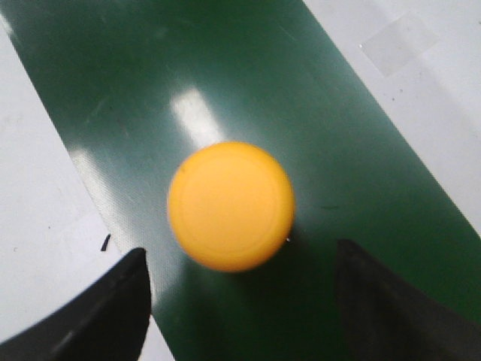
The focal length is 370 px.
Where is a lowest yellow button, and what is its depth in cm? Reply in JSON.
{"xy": [231, 201], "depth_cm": 6.8}
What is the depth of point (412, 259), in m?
0.171
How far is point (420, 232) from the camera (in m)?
0.173
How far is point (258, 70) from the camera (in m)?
0.195
